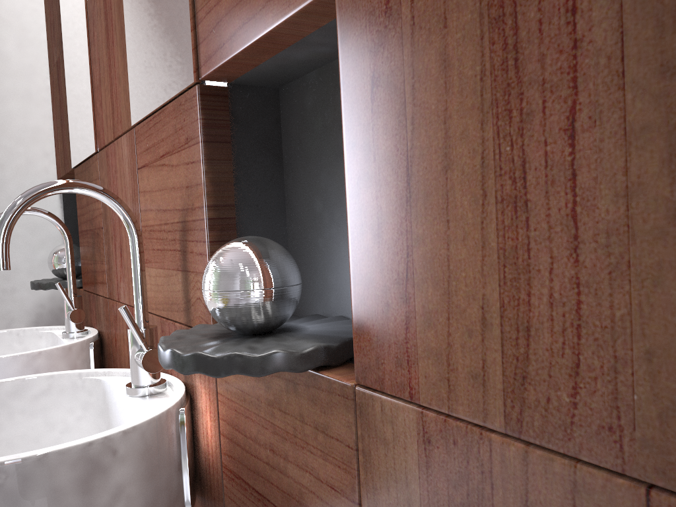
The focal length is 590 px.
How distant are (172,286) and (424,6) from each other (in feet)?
2.03

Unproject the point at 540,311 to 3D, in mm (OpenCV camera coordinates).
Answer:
(110, 31, 319)

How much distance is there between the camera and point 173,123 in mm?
819

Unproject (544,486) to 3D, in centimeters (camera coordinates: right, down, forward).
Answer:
(11, 13, 32)

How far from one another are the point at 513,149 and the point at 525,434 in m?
0.16

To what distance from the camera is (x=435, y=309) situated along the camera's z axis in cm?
39

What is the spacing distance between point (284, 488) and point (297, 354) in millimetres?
177

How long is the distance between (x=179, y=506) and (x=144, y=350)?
210mm

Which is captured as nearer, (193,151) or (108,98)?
(193,151)

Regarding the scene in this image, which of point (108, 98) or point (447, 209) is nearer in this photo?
point (447, 209)

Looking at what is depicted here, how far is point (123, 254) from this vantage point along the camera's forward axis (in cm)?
113

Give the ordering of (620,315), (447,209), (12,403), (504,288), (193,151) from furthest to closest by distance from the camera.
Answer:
(12,403) → (193,151) → (447,209) → (504,288) → (620,315)

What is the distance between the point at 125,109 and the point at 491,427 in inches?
35.4

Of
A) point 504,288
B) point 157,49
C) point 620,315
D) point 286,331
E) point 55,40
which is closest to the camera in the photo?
point 620,315

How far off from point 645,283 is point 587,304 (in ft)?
0.11

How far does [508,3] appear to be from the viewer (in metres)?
0.32

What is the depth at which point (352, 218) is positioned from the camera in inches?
18.3

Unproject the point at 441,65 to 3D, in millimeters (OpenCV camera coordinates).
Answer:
(66, -119, 369)

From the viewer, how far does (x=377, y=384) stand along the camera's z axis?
0.45 m

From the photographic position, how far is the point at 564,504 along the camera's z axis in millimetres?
314

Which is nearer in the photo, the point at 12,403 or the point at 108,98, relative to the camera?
the point at 12,403

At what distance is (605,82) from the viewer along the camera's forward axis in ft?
0.91

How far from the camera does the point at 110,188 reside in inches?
46.5
